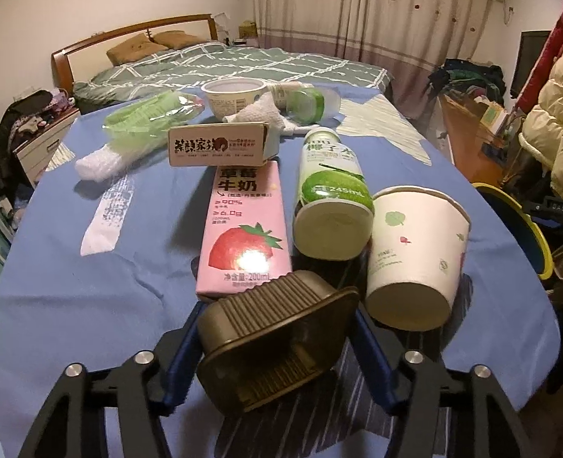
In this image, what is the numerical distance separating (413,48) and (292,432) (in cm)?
324.3

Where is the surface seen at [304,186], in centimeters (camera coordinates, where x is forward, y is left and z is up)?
(15.9, -1.5, 2.7)

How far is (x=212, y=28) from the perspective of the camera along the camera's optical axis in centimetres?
231.1

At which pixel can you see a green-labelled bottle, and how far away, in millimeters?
(333, 202), 145 millimeters

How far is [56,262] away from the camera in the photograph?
0.163 meters

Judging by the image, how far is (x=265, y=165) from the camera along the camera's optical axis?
7.82 inches

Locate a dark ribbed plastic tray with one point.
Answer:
(273,344)

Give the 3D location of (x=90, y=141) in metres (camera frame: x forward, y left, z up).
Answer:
(0.315, 0.311, 0.149)

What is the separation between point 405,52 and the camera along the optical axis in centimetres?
212.0

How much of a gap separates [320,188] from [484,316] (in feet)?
0.578

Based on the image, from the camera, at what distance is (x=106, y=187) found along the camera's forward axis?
0.236 m

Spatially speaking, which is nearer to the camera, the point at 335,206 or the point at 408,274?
the point at 408,274

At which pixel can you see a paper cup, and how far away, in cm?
[414, 261], 12.5 cm

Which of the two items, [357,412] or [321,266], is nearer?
[357,412]

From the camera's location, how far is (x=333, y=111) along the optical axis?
0.361m

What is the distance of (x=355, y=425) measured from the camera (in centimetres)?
10.7

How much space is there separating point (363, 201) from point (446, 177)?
0.241 metres

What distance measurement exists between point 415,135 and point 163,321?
44.5cm

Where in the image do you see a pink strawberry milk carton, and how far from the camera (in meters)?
(246,228), 0.148 meters

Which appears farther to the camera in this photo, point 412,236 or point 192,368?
point 412,236

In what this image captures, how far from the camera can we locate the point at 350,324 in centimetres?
10.4
